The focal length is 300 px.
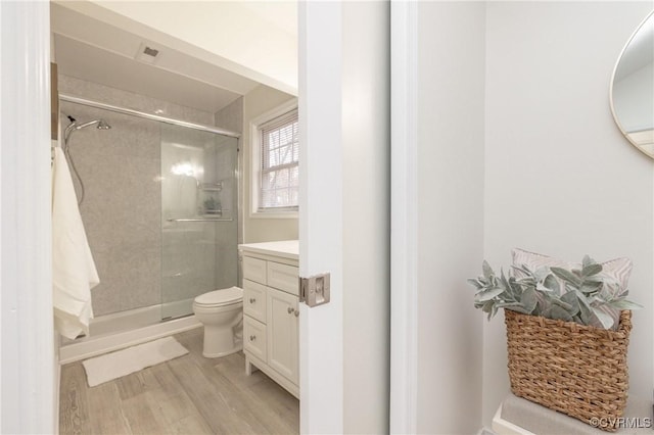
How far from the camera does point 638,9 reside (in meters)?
1.05

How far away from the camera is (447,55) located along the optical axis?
1044 millimetres

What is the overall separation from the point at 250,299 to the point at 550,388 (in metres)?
1.54

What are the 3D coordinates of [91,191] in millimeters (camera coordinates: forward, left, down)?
(2914, 2263, -250)

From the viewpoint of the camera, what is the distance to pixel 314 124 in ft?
2.26

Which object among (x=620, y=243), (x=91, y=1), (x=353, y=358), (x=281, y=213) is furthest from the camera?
(x=281, y=213)

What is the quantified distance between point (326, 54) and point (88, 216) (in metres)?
3.19

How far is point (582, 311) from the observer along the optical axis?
2.73ft

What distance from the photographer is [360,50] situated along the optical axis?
82cm

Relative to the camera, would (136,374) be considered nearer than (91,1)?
No

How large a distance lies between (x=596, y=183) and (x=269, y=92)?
98.9 inches

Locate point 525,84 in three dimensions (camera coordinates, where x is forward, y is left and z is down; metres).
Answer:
(1.29, -0.85, -0.57)

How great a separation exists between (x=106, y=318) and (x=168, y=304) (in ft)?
2.23

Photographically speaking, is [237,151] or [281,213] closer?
[281,213]

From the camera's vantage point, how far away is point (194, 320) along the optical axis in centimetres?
291

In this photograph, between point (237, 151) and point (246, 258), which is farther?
point (237, 151)

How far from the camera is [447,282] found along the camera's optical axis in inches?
41.8

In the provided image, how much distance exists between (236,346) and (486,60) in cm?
249

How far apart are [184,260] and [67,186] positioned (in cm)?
208

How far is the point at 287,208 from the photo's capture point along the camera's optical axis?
269 centimetres

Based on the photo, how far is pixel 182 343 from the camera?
2.54 m

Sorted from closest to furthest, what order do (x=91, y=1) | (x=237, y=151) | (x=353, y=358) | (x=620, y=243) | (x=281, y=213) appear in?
(x=353, y=358), (x=620, y=243), (x=91, y=1), (x=281, y=213), (x=237, y=151)

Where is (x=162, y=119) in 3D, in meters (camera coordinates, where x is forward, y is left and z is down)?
(2.69, 1.45, -0.87)
